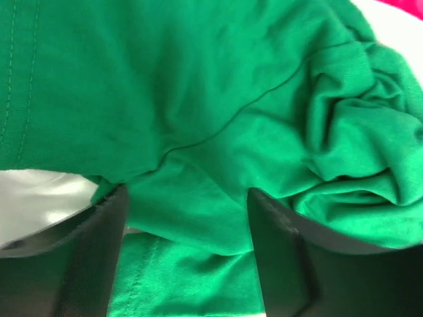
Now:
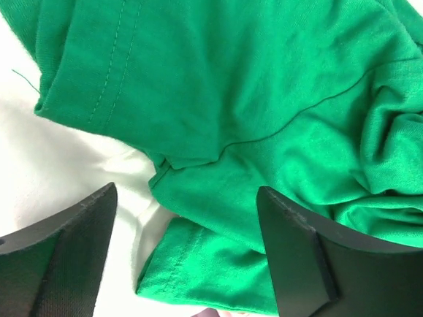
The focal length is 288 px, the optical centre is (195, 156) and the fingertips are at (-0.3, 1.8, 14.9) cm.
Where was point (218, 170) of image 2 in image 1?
[160, 179]
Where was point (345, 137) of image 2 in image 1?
[291, 129]
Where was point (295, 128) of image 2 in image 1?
[238, 125]
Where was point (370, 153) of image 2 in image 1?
[317, 143]
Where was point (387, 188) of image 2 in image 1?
[338, 174]
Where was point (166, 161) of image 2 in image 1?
[103, 178]
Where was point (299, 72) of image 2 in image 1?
[234, 67]
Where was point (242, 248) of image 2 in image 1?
[204, 253]
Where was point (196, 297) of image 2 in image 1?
[161, 314]
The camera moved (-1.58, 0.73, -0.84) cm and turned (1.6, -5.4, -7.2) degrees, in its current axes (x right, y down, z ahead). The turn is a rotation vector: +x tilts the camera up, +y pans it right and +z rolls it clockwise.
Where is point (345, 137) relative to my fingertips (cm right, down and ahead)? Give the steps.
In image 1: (291, 129)
Lens distortion: small
Without the rotation = (291, 129) rotated by (-1.6, 5.4, 7.2) degrees = (324, 151)
Shift in x = 324 - 345 = -21 px
Pixels from centre = 324 - 195 = 129 px
Depth = (focal length × move right - pixels from centre × move ahead) / shift = (288 × (-1.58) - 129 × (-0.84)) / (-21) = (-455.04 - (-108.36)) / (-21) = -346.68 / (-21) = 16.5 cm
Right of the camera = (x - centre x) × depth / focal length = (345 - 195) × 16.5 / 288 = 8.6 cm
Down from the camera = (y - centre y) × depth / focal length = (137 - 156) × 16.5 / 288 = -1.1 cm
From the fingertips = (right, down, depth) - fingertips = (8.6, -1.1, 16.5) - (-0.3, 1.8, 14.9) = (8.9, -2.9, 1.6) cm
Between the fingers? no
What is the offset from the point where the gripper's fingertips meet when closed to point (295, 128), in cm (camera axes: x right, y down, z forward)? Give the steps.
In image 1: (238, 125)
Lens distortion: small
Without the rotation = (238, 125) rotated by (-1.6, 5.4, 7.2) degrees = (269, 140)
Shift in x = 269 - 295 = -26 px
Pixels from centre = 269 - 195 = 74 px
Depth = (focal length × move right - pixels from centre × move ahead) / shift = (288 × (-1.58) - 74 × (-0.84)) / (-26) = (-455.04 - (-62.16)) / (-26) = -392.88 / (-26) = 15.1 cm
Right of the camera = (x - centre x) × depth / focal length = (295 - 195) × 15.1 / 288 = 5.2 cm
Down from the camera = (y - centre y) × depth / focal length = (128 - 156) × 15.1 / 288 = -1.5 cm
From the fingertips = (right, down, depth) - fingertips = (5.2, -1.5, 15.1) - (-0.3, 1.8, 14.9) = (5.5, -3.3, 0.2) cm
Between the fingers? no
